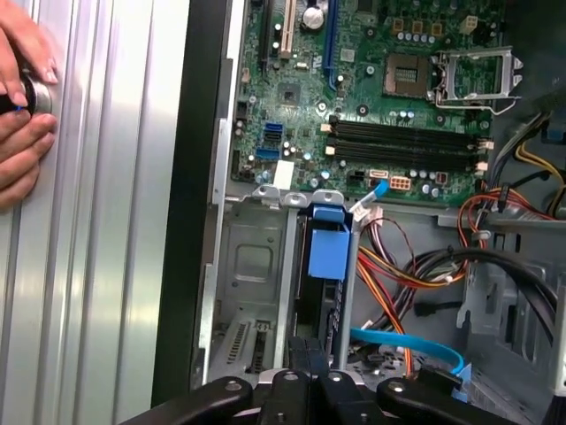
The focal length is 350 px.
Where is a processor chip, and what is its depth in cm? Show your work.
Pixel: (405, 80)
Edge pixels: (385, 73), (427, 78)
Span in pixels = sqrt((427 - 385)**2 + (78 - 73)**2) = 42 px
True span ~ 4.0 cm
Depth = focal length * true span / span in pixels = 350 * 4.0 / 42 = 33.3 cm
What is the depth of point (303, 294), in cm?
19.7
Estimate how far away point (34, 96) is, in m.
0.332
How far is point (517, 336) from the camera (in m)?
0.329
